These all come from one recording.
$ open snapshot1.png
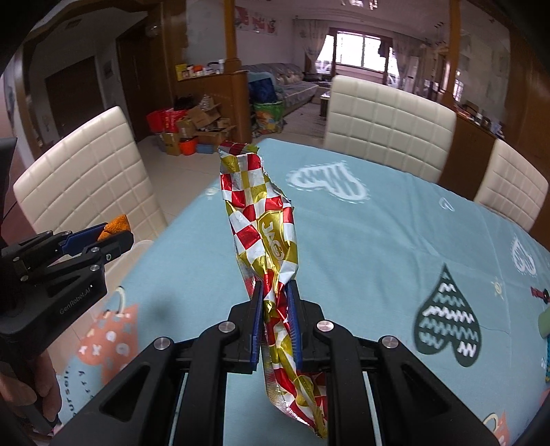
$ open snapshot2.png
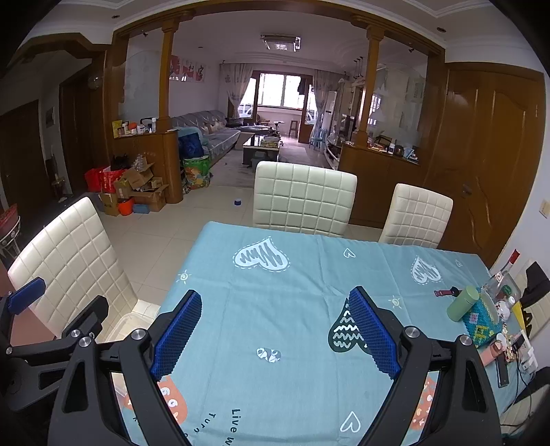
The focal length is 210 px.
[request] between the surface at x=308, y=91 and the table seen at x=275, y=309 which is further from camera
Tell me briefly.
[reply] Farther: the surface at x=308, y=91
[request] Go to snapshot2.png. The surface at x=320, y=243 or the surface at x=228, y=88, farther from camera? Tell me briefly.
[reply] The surface at x=228, y=88 sits farther back.
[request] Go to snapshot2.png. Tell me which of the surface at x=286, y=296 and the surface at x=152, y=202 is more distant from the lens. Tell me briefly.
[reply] The surface at x=152, y=202.
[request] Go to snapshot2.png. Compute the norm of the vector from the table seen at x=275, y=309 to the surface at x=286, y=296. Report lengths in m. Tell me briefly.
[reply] About 0.05 metres, straight-line.
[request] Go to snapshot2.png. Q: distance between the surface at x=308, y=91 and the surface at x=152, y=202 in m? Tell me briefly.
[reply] Looks like 5.10 metres.
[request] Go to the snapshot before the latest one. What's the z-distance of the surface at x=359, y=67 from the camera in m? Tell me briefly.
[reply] Around 3.97 metres.
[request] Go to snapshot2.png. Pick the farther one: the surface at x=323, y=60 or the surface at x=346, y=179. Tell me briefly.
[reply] The surface at x=323, y=60, it's more distant.
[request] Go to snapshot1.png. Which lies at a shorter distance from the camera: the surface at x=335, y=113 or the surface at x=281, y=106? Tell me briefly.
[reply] Looks like the surface at x=335, y=113.
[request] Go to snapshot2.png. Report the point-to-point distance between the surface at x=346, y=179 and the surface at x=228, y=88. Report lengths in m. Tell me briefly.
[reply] About 5.74 metres.
